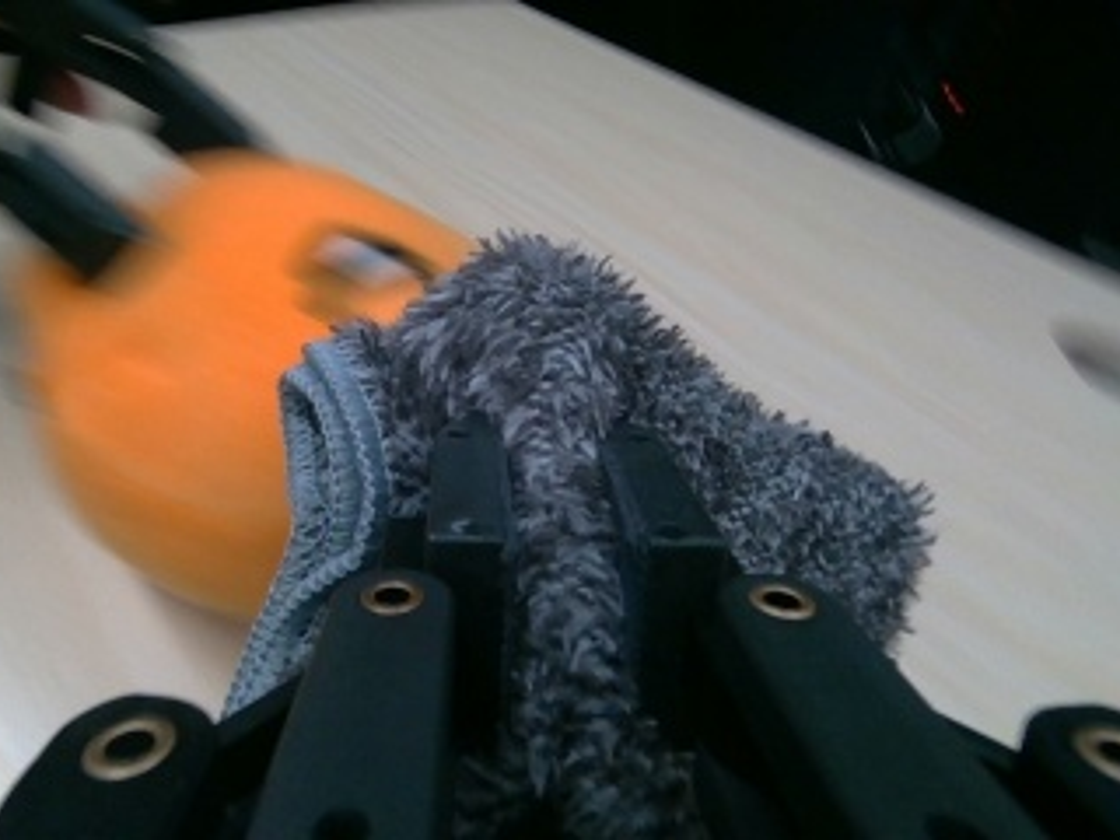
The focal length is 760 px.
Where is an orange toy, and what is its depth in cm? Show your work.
Pixel: (162, 348)
Edges: (91, 524), (298, 167)
Span in the image = sqrt((298 - 91)**2 + (524 - 167)**2) = 413 px
Real span ~ 9.7 cm
Depth = focal length * real span / span in the image = 760 * 9.7 / 413 = 17.8 cm
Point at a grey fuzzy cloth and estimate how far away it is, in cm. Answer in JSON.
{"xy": [530, 344], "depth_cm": 10.3}
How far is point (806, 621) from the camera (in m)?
0.065
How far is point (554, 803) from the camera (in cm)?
7.5
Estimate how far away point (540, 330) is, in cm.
10.4
